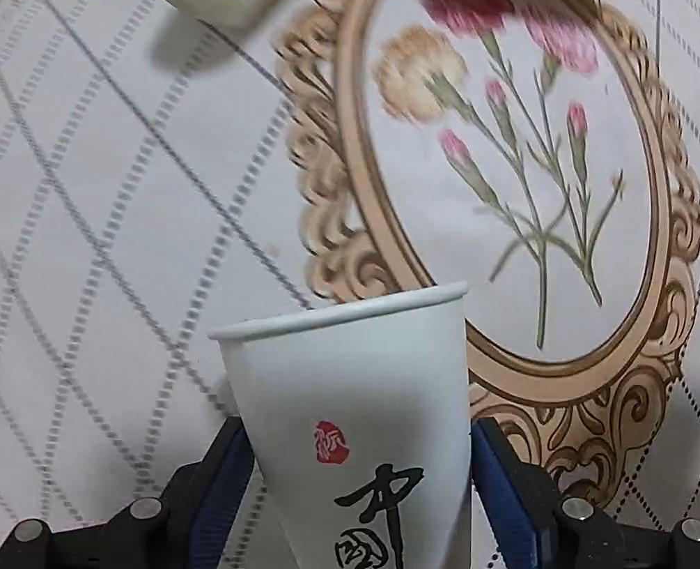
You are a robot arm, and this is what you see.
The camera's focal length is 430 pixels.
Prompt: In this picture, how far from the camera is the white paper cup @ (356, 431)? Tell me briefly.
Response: Looking through the camera, the white paper cup @ (356, 431) is about 8.5 cm away.

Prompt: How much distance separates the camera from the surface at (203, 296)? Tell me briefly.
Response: The surface at (203, 296) is at a depth of 18.0 cm.

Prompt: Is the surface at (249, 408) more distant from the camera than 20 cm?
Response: no

